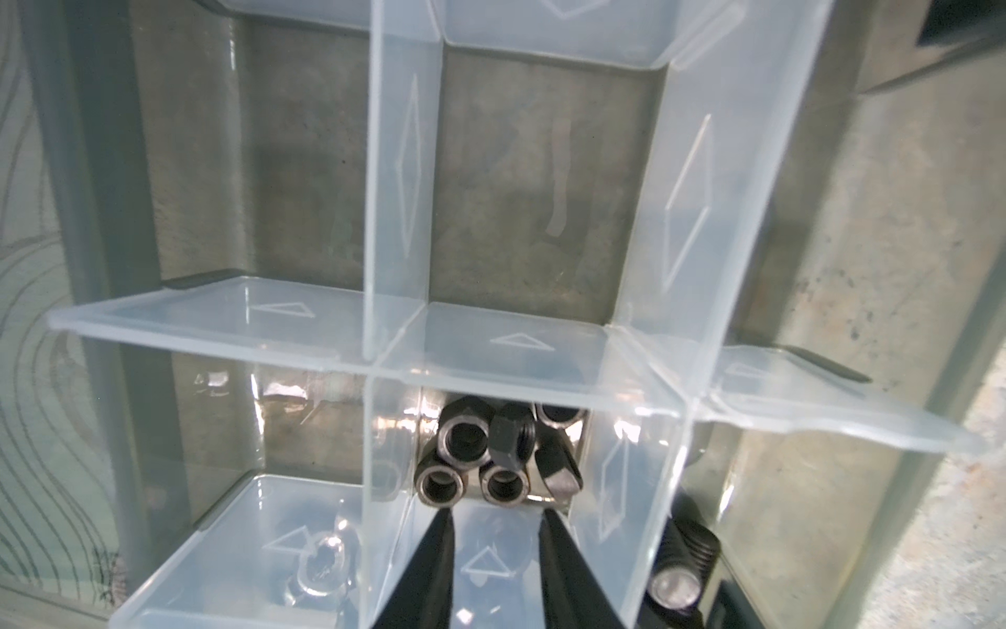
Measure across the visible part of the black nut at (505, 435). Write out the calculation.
Physical size ≈ 1.7 cm
Edge pixels: (488, 434), (535, 439)
Apparent size = √((535 − 488)² + (439 − 434)²) = 47 px
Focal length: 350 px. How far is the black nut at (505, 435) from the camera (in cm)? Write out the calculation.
Distance = focal length × physical size / apparent size = 350 × 1.7 / 47 = 12.7 cm
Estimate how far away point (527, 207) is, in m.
0.114
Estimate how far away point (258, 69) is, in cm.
10.5
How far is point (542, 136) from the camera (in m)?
0.108
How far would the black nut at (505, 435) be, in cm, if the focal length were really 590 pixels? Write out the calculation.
Distance = focal length × physical size / apparent size = 590 × 1.7 / 47 = 21.3 cm
